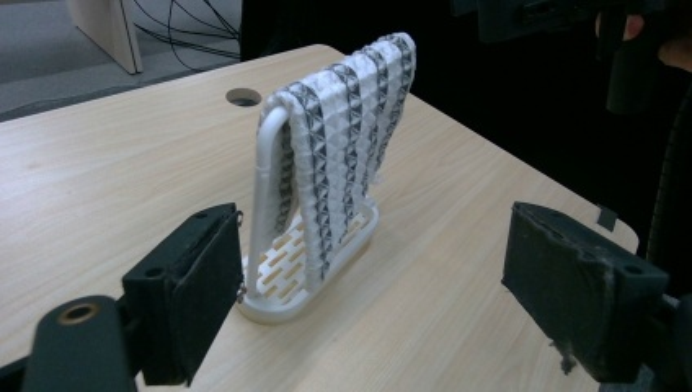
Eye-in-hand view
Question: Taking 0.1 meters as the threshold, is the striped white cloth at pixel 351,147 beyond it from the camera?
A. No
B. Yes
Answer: B.

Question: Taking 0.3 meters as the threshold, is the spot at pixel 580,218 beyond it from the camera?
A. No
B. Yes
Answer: B.

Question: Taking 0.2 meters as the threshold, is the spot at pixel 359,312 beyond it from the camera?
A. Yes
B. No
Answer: A.

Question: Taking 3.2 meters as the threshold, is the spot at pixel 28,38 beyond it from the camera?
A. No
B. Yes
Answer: A.

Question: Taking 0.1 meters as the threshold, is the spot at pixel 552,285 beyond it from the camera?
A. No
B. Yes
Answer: A.

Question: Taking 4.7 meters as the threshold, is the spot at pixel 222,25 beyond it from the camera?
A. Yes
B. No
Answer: B.

